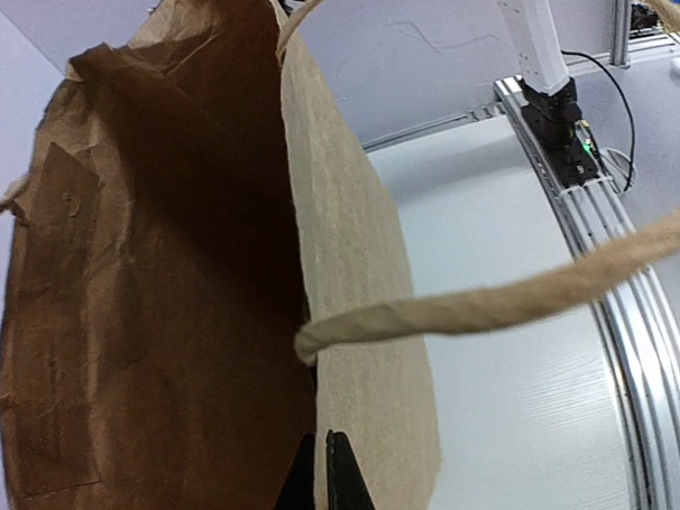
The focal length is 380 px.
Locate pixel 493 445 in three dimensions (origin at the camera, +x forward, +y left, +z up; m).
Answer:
(0.423, -0.198, -0.244)

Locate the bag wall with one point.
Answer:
(361, 349)

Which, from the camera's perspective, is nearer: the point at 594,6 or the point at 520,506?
the point at 520,506

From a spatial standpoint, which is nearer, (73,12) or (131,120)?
(131,120)

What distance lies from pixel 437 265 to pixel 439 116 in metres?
0.35

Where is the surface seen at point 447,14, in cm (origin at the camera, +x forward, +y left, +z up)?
(55.9, -19.0, 41.9)

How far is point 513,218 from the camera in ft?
1.86

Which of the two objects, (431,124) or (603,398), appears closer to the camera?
(603,398)

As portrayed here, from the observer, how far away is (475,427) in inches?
17.49

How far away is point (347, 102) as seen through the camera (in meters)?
0.71

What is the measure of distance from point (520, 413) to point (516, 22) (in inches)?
19.32

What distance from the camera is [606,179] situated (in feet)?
1.68

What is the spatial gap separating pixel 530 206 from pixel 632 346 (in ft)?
0.90

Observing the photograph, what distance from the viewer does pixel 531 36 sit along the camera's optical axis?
0.38 metres

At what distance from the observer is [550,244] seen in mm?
521

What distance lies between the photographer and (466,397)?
0.47 metres

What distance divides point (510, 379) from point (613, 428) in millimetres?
162

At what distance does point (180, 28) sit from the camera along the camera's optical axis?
0.17m
